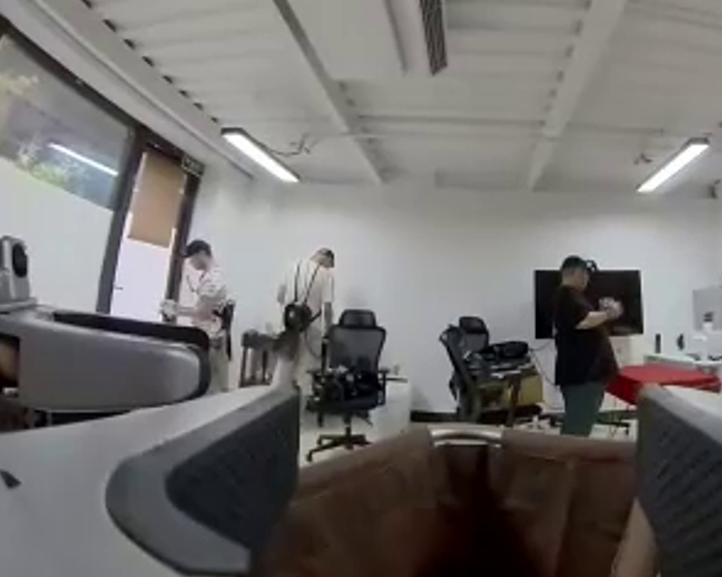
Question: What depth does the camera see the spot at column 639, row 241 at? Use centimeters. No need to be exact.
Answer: 355 cm

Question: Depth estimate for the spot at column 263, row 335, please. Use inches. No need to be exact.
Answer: 184 in

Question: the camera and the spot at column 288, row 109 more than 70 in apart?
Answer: yes

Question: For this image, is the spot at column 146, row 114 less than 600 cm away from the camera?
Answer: yes

